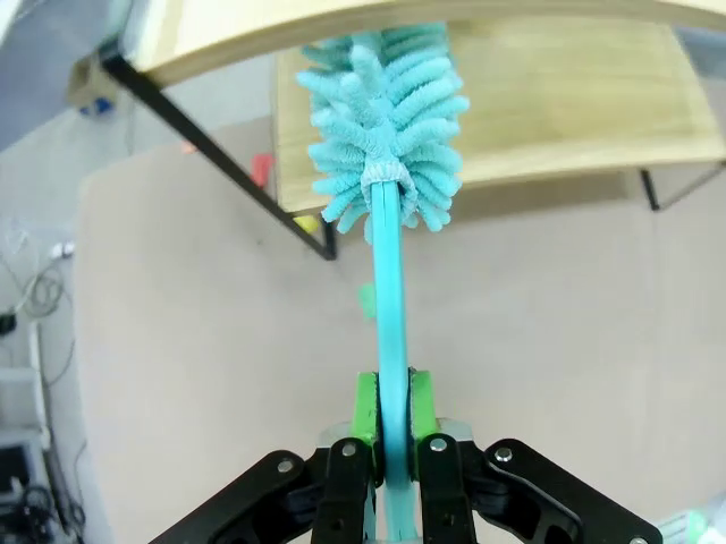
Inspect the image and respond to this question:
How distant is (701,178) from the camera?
15.66 inches

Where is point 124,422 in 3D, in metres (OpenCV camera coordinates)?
(-0.328, 0.194, 0.464)

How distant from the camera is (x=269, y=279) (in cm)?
46.3

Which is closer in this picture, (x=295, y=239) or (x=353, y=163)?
(x=353, y=163)

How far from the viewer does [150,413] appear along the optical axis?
46.1 centimetres

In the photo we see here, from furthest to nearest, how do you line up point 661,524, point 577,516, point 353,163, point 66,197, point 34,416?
point 66,197
point 34,416
point 661,524
point 353,163
point 577,516

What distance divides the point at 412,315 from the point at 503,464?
13.52 inches

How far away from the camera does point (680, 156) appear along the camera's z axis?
261 millimetres

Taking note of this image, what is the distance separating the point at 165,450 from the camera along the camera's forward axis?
0.45 m

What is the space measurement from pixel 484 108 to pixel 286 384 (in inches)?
13.57

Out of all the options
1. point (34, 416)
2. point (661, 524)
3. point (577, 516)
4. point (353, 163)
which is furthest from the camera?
point (34, 416)

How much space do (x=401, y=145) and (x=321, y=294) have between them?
32.6 cm

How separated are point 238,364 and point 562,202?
1.367ft

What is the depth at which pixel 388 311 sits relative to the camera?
132 mm

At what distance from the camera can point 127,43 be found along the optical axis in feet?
0.36

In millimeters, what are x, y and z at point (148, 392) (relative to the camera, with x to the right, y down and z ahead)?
(-283, 147, 465)

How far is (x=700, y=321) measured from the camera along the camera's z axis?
0.39 metres

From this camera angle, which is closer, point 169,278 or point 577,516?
point 577,516

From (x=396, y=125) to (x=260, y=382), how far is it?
37.7cm

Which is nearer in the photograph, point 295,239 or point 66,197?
point 295,239

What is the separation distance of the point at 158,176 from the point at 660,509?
0.80m

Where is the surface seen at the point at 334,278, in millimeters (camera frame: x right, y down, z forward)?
(-37, 0, 454)

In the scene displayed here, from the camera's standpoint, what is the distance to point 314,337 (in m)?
0.45
